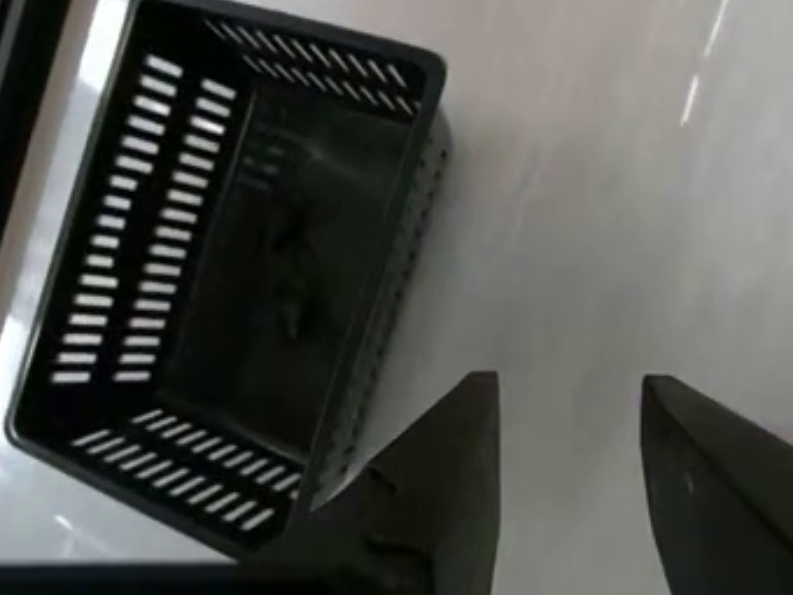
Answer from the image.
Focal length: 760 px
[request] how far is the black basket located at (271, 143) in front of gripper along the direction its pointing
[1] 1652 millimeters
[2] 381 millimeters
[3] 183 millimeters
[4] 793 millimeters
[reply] 3
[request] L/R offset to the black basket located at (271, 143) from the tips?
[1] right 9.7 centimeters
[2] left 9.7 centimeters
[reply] 2
